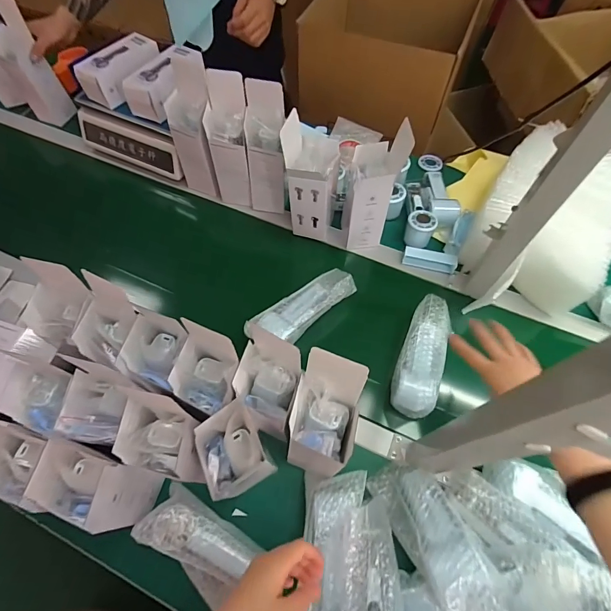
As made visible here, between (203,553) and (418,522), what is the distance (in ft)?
0.93

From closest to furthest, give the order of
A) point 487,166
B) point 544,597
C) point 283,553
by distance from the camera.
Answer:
point 283,553 → point 544,597 → point 487,166

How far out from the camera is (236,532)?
49.2 cm

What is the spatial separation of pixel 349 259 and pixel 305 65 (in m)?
0.55

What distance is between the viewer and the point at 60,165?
107.4cm

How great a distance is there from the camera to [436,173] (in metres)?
0.81

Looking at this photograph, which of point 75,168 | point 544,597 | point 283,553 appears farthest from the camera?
point 75,168

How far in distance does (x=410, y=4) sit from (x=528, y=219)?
3.172 feet

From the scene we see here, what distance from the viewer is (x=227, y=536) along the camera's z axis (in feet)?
1.58

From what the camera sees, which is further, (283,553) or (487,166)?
(487,166)

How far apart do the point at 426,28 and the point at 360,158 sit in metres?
0.82

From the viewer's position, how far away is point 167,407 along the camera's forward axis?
44.1 centimetres

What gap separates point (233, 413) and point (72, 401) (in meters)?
0.19

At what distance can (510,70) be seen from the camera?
119.6cm

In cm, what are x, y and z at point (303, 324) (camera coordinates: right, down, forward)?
(-0.4, 3.2, 63.2)

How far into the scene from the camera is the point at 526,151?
677 mm

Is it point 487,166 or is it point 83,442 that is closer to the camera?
point 83,442

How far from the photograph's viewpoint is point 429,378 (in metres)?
0.57

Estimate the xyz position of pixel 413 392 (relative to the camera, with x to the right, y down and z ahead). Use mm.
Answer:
(165, 133, 557)

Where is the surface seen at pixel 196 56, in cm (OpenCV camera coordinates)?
(-23.3, -53.1, 77.6)

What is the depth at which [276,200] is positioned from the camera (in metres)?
0.76

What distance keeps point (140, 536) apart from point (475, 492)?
0.43 metres

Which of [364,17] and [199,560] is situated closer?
[199,560]
